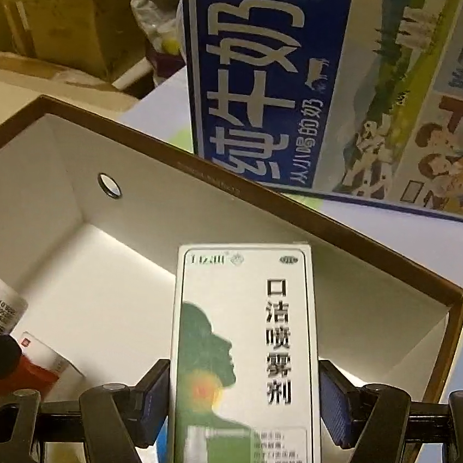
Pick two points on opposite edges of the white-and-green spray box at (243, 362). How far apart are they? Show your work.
Real size ≈ 4.7 cm
Opposite edges: (172, 362), (317, 362)
Apparent size = 317 - 172 = 145 px
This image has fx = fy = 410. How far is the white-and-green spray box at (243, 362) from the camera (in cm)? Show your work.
Depth = focal length * real size / apparent size = 410 * 4.7 / 145 = 13.3 cm
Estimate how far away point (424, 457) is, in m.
0.206
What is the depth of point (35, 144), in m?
0.214
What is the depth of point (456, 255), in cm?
29.1
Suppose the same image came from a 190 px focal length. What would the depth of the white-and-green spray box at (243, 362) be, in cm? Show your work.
Depth = focal length * real size / apparent size = 190 * 4.7 / 145 = 6.2 cm
